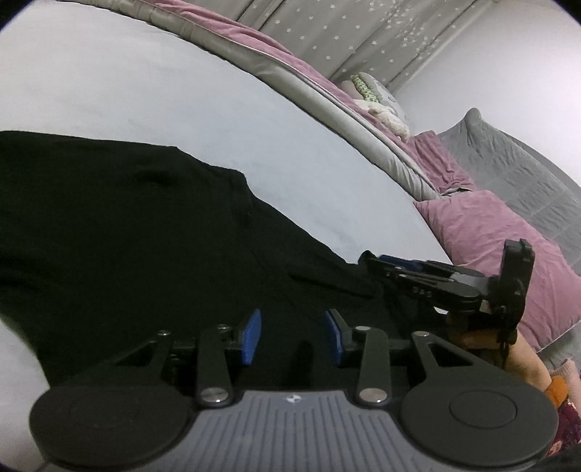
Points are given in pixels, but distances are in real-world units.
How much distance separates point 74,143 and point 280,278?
18.2 cm

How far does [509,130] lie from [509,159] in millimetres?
331

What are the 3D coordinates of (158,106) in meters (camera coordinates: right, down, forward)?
(-0.150, -0.159, 0.242)

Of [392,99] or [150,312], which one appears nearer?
[150,312]

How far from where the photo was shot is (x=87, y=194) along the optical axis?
122mm

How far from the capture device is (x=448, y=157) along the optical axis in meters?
1.132

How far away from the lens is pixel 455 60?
155.0cm

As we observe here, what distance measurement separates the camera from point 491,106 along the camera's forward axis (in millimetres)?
1199

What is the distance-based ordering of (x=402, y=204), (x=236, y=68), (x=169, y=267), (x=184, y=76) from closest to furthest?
(x=169, y=267)
(x=184, y=76)
(x=236, y=68)
(x=402, y=204)

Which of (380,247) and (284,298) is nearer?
(284,298)

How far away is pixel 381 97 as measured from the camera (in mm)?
1548

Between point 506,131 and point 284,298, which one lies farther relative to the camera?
point 506,131

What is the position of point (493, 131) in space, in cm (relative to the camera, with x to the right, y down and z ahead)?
(109.2, -64.4, 107.0)

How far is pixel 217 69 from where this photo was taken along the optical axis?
1.579 feet

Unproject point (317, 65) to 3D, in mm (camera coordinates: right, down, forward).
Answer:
(185, -1452, 1771)

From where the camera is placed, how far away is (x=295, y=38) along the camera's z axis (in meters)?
1.589

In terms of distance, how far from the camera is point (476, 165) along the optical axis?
108.4 cm

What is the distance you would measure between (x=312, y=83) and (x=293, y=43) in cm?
145.1

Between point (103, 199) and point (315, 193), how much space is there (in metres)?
0.263

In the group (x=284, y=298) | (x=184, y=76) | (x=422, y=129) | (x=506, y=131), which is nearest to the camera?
(x=284, y=298)

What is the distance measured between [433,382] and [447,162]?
4.413 ft

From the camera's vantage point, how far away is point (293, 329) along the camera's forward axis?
0.168 metres

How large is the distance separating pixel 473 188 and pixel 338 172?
2.762ft
